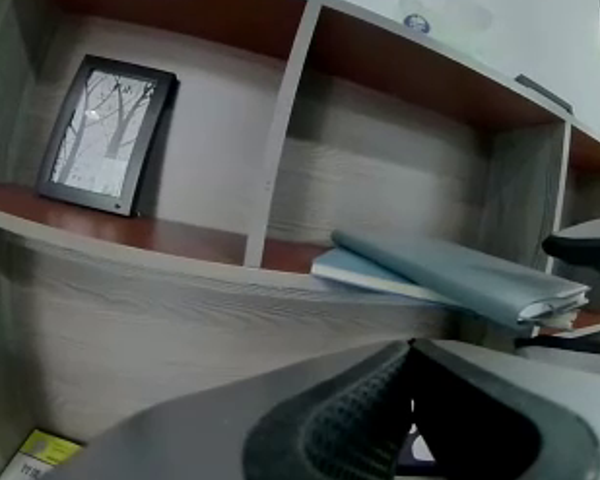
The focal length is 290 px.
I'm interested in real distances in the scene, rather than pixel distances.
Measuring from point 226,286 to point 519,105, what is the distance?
0.388 meters

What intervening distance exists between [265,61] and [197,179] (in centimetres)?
15.2

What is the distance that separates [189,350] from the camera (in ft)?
1.166

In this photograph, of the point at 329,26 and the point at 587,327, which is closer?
the point at 329,26

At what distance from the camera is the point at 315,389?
8.4cm

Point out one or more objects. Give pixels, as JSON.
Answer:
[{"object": "teal book", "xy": [459, 267]}]

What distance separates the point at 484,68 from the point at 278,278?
0.260m

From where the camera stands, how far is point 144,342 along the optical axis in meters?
0.348

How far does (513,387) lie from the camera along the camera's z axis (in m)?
0.058

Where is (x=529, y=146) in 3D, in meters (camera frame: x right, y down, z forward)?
(0.285, -0.115, 0.282)

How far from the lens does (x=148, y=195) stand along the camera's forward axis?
0.327 m

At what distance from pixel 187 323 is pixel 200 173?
0.166m

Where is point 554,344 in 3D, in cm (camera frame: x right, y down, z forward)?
(13.9, 6.9, 12.6)

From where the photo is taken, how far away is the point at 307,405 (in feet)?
0.241

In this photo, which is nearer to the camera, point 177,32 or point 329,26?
point 329,26

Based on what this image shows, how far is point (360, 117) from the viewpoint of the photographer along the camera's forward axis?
332mm

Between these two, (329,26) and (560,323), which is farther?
(329,26)

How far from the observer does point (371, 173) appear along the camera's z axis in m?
0.346
